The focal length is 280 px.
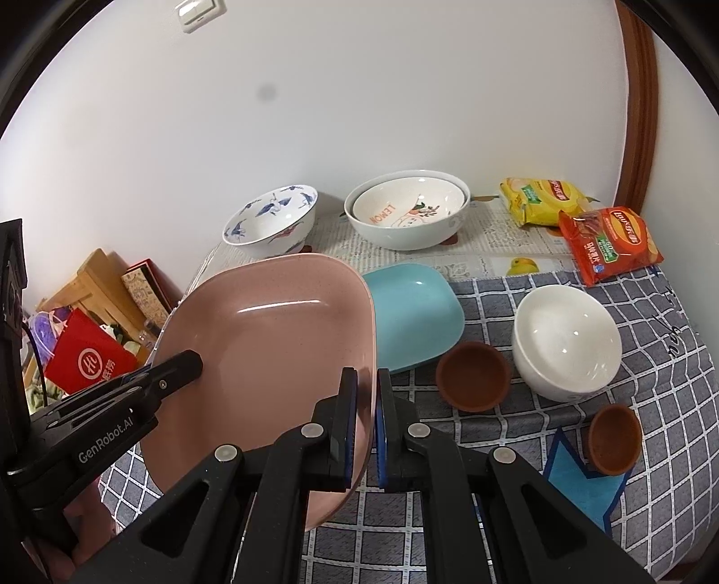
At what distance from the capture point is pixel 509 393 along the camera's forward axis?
242 millimetres

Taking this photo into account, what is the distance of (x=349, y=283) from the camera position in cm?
14.3

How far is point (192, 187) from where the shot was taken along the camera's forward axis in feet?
1.62

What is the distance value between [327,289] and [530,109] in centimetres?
50.9

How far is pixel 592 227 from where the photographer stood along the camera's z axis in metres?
0.28

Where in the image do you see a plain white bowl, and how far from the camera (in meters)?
(566,341), 0.238 meters

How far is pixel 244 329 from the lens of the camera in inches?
6.69

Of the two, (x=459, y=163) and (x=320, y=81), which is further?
(x=459, y=163)

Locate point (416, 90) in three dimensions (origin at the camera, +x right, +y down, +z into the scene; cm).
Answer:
(8.5, -36.2, 35.5)

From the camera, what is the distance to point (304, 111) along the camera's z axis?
1.281 feet

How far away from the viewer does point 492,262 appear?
0.35 metres

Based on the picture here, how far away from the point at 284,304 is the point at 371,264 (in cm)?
25.6

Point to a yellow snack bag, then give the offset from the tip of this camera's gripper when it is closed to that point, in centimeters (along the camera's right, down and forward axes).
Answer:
(539, 199), offset (28.2, -21.0, 23.3)

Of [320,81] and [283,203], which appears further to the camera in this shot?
[283,203]

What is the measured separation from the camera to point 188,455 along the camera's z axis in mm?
121

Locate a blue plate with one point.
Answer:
[413, 310]

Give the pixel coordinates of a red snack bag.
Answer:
(608, 245)

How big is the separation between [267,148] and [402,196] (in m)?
0.28

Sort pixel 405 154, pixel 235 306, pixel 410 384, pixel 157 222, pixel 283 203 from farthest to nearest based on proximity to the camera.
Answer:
pixel 157 222 > pixel 283 203 > pixel 405 154 > pixel 410 384 > pixel 235 306

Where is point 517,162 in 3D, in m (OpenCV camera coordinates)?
(0.294, -0.278, 0.426)

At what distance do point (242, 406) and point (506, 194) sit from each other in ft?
1.61
